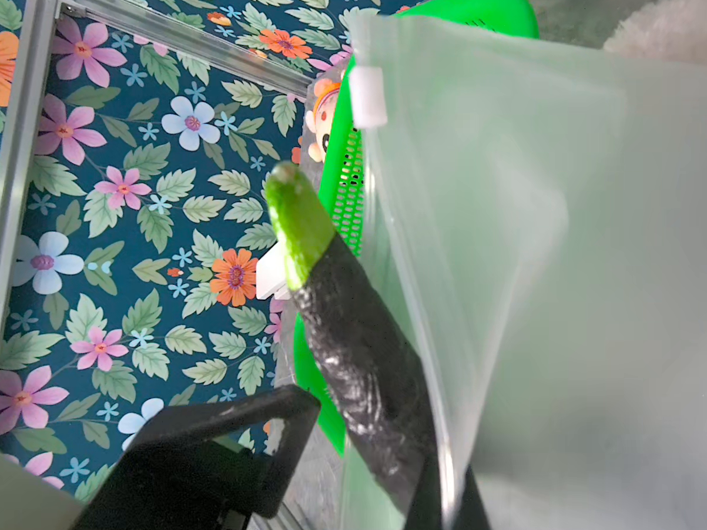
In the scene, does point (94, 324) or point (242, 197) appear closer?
point (94, 324)

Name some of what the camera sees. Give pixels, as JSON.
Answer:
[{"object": "eggplant", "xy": [360, 359]}]

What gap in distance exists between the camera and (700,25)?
160 millimetres

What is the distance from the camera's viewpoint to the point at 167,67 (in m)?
0.758

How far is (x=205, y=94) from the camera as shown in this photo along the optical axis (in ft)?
2.585

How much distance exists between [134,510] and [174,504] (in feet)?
0.045

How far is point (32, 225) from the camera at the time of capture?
703mm

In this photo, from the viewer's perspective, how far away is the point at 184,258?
80.2 centimetres

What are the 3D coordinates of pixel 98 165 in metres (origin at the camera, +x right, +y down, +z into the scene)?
(-0.397, -0.152, 0.731)

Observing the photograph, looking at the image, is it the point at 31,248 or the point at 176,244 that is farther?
the point at 176,244

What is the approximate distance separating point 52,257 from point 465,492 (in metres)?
0.801

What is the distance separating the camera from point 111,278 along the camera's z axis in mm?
755

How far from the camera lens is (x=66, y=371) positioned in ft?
2.430

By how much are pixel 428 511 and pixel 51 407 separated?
2.717 feet

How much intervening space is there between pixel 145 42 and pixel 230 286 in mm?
415

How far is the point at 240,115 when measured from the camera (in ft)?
2.686

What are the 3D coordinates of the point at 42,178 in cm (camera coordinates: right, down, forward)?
(-45.4, -12.3, 70.3)

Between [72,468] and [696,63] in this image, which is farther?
[72,468]
